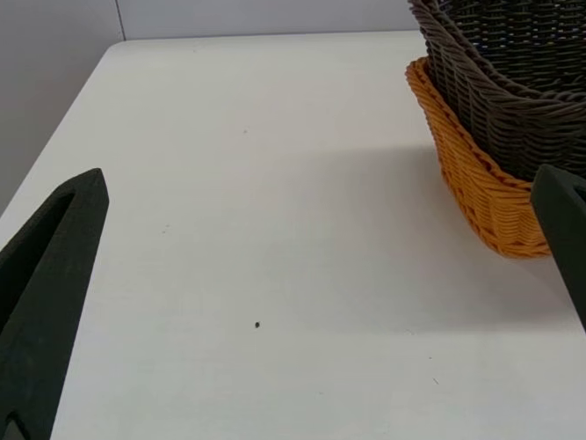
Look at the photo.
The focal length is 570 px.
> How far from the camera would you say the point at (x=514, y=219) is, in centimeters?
Approximately 36.1 centimeters.
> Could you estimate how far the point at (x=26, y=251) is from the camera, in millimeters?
The depth is 94 millimeters.
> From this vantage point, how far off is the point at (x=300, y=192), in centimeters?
About 46.8 centimeters from the camera.
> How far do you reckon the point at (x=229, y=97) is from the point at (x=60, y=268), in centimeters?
About 51.2 centimeters apart.
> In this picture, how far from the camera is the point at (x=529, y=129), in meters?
0.324 meters from the camera.
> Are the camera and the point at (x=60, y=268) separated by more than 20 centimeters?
nope
